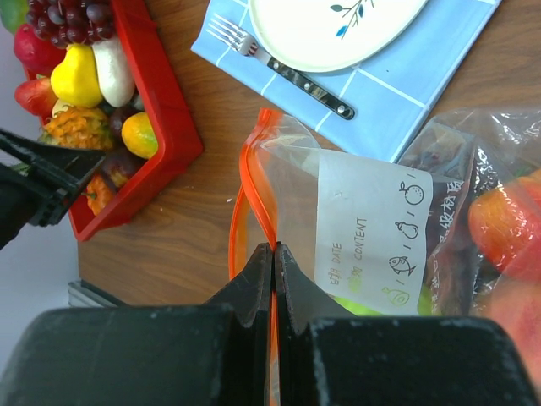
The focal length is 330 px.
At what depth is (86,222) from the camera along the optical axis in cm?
54.4

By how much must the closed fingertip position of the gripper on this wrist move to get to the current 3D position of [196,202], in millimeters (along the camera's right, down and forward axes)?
(-113, -26, 324)

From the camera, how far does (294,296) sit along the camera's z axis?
0.087 m

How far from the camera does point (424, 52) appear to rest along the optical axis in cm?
27.7

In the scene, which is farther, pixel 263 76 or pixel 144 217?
pixel 144 217

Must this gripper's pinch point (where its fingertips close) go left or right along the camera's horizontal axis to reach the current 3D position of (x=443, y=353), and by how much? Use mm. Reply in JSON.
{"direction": "right", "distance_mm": 17}

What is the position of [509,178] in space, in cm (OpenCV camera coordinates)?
(16.4, -2.1, 23.3)

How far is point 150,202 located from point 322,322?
551 mm

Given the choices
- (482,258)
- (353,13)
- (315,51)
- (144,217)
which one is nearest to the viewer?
(482,258)

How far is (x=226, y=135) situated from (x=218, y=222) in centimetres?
11.6

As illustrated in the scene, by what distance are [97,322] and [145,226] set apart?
22.10 inches

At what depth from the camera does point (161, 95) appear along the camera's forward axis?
0.419 meters

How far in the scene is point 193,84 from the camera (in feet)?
1.485

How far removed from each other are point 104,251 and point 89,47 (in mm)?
373

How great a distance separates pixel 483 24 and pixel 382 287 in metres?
0.216

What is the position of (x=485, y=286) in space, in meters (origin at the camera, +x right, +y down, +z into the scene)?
(0.150, 0.056, 0.237)

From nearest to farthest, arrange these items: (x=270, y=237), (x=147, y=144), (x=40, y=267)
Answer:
(x=270, y=237)
(x=147, y=144)
(x=40, y=267)

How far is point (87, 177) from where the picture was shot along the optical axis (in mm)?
391

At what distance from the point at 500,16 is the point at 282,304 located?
0.951 ft

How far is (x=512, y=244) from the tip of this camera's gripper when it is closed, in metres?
0.170

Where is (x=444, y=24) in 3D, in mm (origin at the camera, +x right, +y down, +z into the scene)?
(135, -148, 266)

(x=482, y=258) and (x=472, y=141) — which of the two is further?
(x=472, y=141)

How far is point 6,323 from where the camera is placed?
0.672 m

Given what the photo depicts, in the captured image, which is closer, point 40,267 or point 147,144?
point 147,144

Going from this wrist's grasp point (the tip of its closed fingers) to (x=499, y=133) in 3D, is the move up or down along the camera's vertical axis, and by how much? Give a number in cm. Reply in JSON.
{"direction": "up", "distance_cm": 7.6}

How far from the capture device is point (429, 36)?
0.273 metres

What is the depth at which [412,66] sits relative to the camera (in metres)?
0.284
